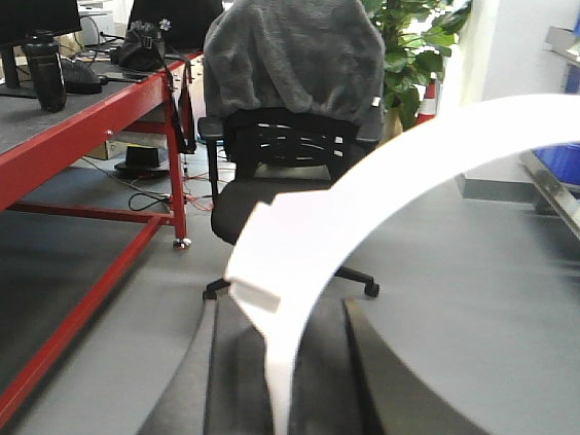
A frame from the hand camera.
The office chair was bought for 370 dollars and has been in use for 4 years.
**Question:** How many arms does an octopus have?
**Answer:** Eight arms

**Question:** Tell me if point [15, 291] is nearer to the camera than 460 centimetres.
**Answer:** yes

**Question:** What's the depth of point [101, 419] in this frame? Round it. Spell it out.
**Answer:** one hundred forty centimetres

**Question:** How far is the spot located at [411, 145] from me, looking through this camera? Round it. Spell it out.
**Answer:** ten centimetres

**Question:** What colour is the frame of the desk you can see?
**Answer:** The desk's frame is red.

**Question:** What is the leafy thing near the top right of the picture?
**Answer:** It is a green plant.

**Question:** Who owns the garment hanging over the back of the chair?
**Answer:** I can't tell from the photo.

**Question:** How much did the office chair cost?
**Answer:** 370 dollars

